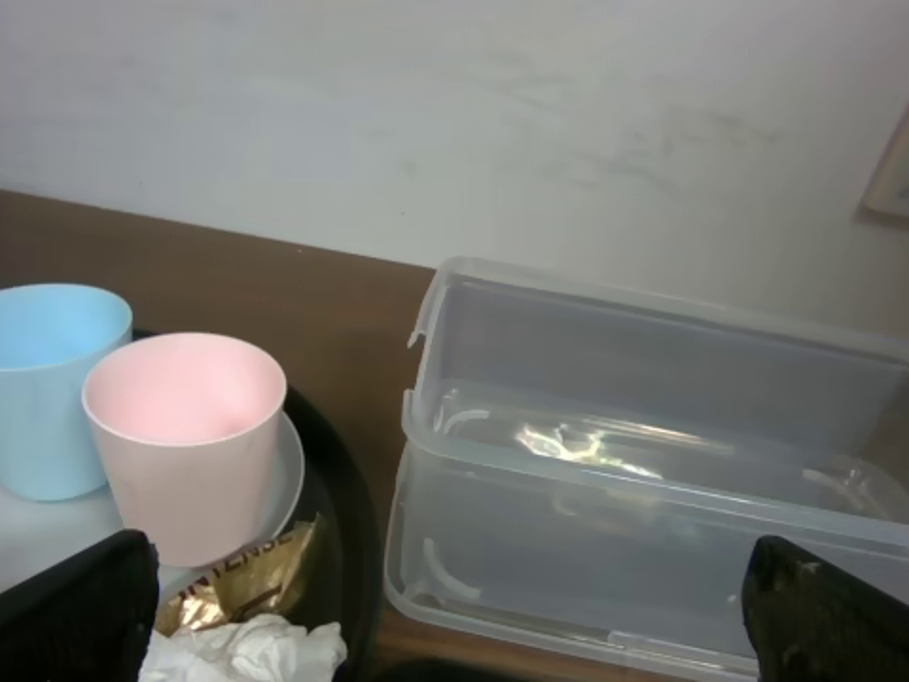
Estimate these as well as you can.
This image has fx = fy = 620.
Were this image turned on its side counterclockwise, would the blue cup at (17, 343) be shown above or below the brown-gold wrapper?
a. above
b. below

b.

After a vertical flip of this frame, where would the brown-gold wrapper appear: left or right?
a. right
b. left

b.

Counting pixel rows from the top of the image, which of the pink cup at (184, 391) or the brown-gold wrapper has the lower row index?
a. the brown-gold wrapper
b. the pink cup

b.

